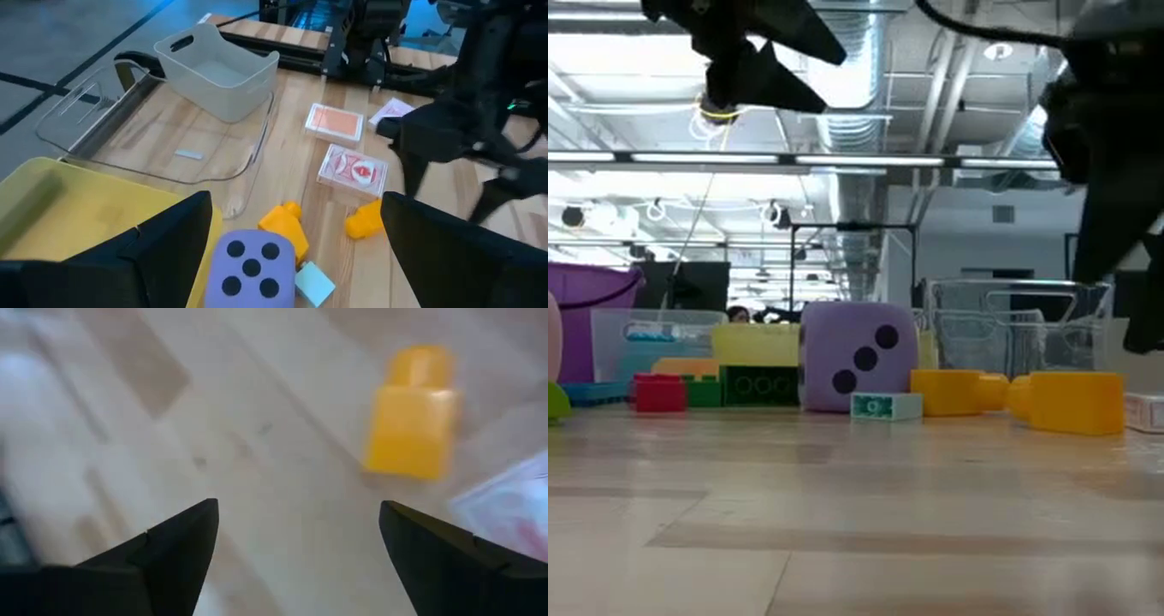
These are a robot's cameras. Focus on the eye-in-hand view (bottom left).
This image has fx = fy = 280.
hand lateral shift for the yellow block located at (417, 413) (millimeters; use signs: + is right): 48
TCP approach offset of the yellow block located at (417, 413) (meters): 0.02
